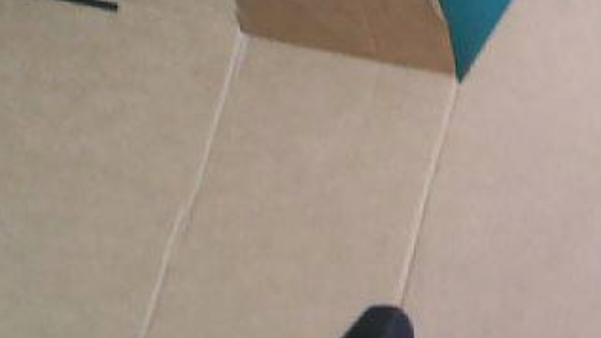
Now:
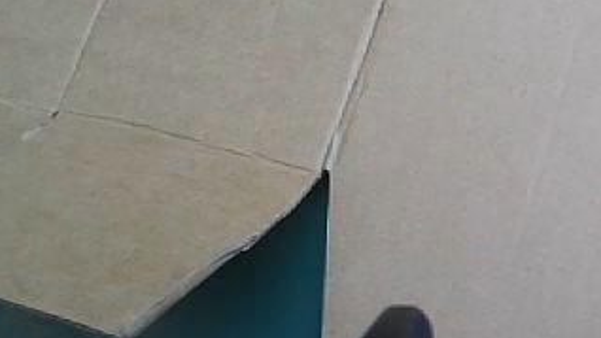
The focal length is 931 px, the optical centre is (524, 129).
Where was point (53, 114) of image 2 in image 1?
out of view
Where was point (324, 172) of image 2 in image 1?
out of view
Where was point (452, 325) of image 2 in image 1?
out of view
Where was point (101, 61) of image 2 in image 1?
out of view
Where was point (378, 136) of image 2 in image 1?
out of view
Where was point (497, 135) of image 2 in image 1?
out of view
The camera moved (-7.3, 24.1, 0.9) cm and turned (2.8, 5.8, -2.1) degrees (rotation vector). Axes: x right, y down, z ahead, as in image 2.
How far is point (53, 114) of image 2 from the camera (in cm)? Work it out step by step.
In image 1: out of view, so can't triangulate
Estimated depth ≈ 31.5 cm
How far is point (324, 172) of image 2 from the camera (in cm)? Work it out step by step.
In image 1: out of view, so can't triangulate
Estimated depth ≈ 30.0 cm
